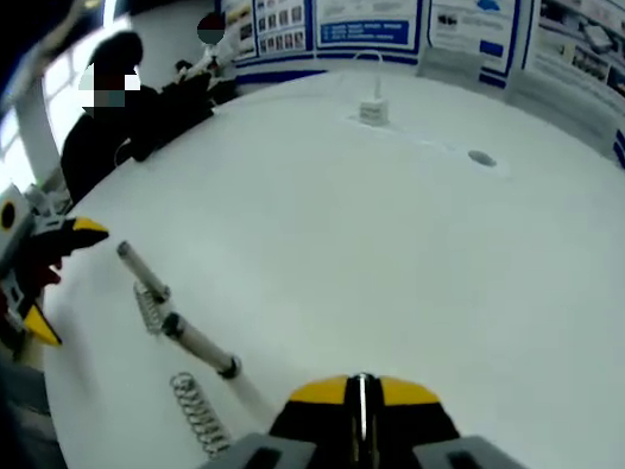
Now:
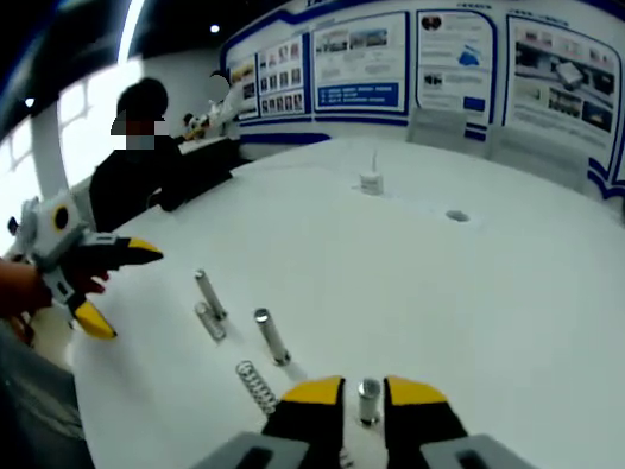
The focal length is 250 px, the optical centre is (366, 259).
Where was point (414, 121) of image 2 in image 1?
[424, 60]
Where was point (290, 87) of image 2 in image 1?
[290, 25]
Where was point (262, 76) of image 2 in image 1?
[259, 16]
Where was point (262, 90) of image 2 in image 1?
[260, 30]
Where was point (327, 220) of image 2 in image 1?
[314, 155]
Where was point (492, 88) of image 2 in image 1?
[512, 36]
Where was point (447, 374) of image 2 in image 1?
[469, 402]
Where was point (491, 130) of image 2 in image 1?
[509, 76]
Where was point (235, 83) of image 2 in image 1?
[231, 25]
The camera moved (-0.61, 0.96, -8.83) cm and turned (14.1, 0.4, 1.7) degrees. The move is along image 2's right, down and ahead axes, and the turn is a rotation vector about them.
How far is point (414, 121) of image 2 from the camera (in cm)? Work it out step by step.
Match in image 1: (424, 60)
Lens distortion: too large to triangulate
Depth by eye ~ 179.4 cm
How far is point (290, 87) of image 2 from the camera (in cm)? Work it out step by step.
Match in image 1: (290, 25)
Lens distortion: too large to triangulate
Depth by eye ~ 250.2 cm
